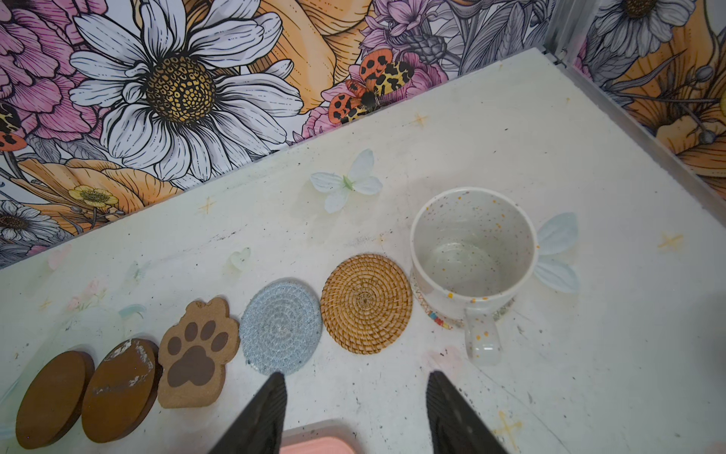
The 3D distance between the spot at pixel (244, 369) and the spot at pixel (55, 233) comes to 549 mm.
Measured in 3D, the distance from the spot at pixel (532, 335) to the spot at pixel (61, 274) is 735 mm.
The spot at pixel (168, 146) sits 430 mm from the camera.
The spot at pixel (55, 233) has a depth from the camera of 516 mm.
